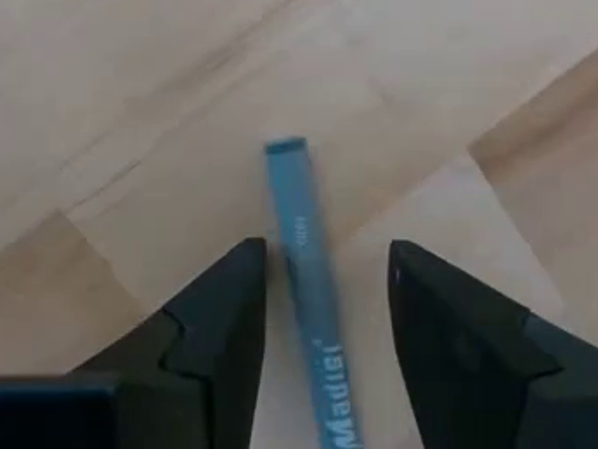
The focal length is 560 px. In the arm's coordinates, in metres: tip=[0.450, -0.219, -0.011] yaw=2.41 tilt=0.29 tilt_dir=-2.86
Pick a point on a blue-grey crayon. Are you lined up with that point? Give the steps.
Blue-grey crayon: pixel (307, 295)
Going straight down, the gripper lands at: (336, 269)
Error right in the picture ≈ -0.007 m
Error up in the picture ≈ -0.003 m
Picture right, in the arm's axes = (cos(yaw), sin(yaw)) = (cos(2.41), sin(2.41)) = (-0.744, 0.668)
Picture up, in the arm's axes = (-sin(yaw), cos(yaw)) = (-0.668, -0.744)
Move = error right × picture right + error up × picture up = -0.007 × (-0.744, 0.668) + (-0.003) × (-0.668, -0.744) = (0.007, -0.002) m
Target = tip + move = (0.450, -0.219) + (0.007, -0.002) = (0.457, -0.221) m
Length of the move = √(0.007² + (-0.002)²) = 0.007 m
Lined up (within 0.02 m)? 0.007 < 0.02, so yes
